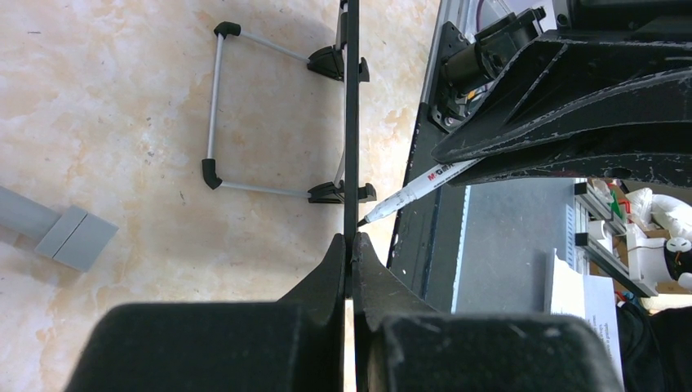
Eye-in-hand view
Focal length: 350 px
The front-to-back separation from the spot at (99,153) back to the spot at (412,55) is 26.0 cm.
Comparing the spot at (299,86) and the spot at (500,122), the smaller distance from the camera belongs to the spot at (500,122).
The actual distance between the spot at (392,104) and the spot at (232,291) is close to 30.5 cm.
The spot at (392,104) lies at roughly 46.5 cm from the camera.
